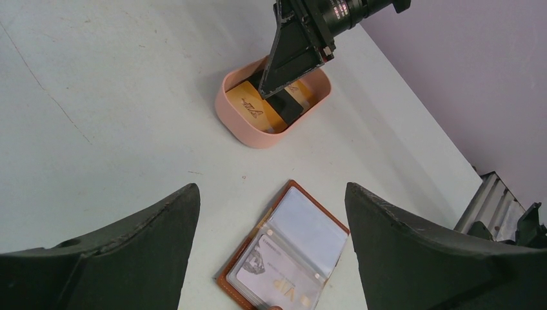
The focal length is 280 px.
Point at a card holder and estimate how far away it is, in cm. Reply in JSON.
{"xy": [276, 274], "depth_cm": 28.2}
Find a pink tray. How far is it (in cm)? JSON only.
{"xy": [257, 139], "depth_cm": 33.9}
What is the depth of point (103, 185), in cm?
25.8
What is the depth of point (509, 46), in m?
0.555
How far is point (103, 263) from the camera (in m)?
0.066
